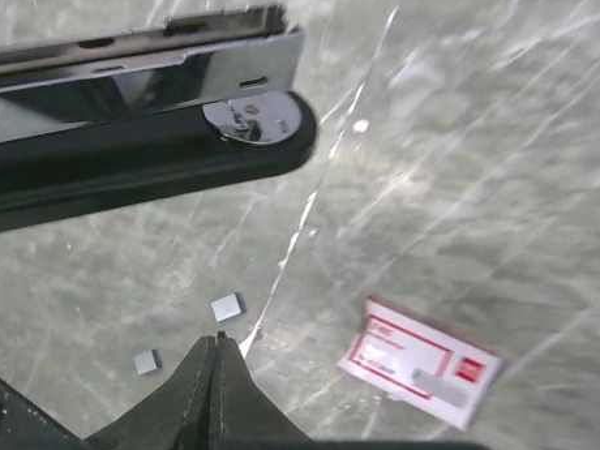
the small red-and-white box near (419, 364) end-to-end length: 6 cm
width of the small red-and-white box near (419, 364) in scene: 4 cm
